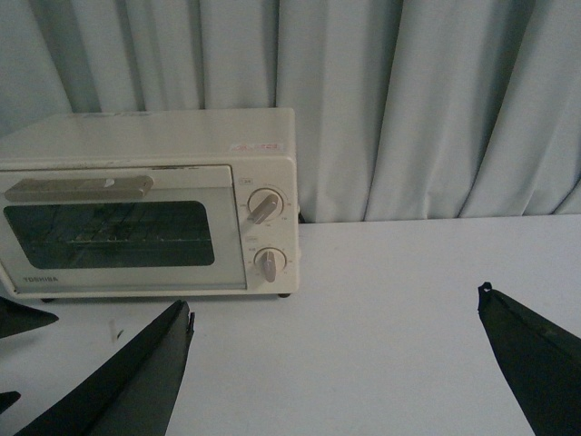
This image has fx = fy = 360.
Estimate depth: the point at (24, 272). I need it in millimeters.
426 millimeters from the camera.

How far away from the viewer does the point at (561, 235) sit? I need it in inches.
Roughly 23.2 inches from the viewpoint.

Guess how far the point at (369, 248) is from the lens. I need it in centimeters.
Roughly 56.9 centimeters.

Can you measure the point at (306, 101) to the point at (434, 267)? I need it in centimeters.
It's about 30.3 centimeters.

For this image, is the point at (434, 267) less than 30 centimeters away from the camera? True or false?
false

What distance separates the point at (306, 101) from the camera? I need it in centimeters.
The camera is 51.2 centimeters from the point at (306, 101).

